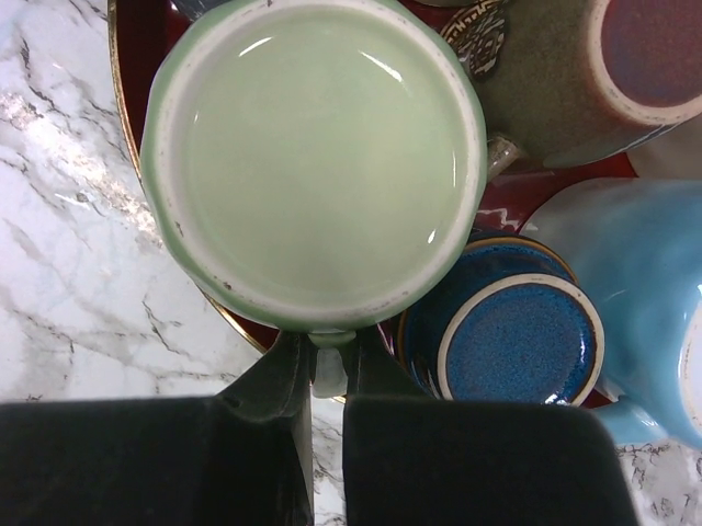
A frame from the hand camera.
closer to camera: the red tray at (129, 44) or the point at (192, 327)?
red tray at (129, 44)
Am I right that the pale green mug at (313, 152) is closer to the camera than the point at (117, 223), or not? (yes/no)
yes
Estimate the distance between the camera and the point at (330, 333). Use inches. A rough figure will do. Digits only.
4
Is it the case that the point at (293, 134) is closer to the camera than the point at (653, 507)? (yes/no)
no
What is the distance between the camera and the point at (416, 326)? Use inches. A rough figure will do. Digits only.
5
